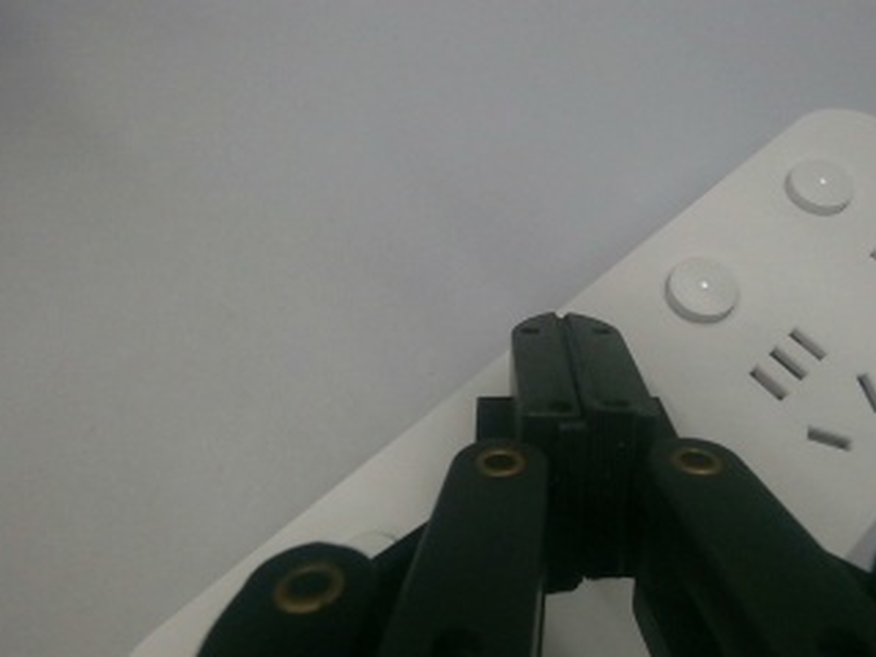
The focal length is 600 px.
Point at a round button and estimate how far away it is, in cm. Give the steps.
Position in the image: (702, 294)
Edges: (666, 290), (737, 290)
Span in the image = 737 - 666 = 71 px
Actual span ≈ 1.5 cm
Depth = focal length * actual span / span in the image = 600 * 1.5 / 71 = 12.7 cm
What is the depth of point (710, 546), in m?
0.056
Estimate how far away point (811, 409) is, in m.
0.111
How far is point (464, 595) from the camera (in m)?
0.051
